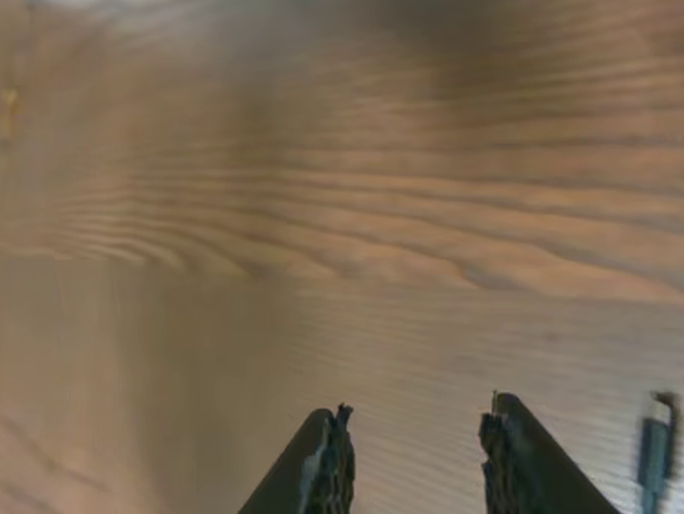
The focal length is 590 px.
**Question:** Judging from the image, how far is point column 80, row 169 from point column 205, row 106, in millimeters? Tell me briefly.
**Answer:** Straight-line distance, point column 80, row 169 to point column 205, row 106: 234 millimeters.

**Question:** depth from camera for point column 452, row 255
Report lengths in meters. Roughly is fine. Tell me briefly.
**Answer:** In this image, the depth of point column 452, row 255 is roughly 0.26 meters.

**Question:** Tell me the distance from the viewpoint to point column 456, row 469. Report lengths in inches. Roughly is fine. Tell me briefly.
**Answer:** Point column 456, row 469 is at a depth of 10 inches.

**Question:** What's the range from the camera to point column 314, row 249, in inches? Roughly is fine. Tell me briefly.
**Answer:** Point column 314, row 249 sits 13 inches from the camera.

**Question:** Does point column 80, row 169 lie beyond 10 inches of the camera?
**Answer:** yes

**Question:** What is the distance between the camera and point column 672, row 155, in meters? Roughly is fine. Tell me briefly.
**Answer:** Measured from the camera, point column 672, row 155 is 0.20 meters away.

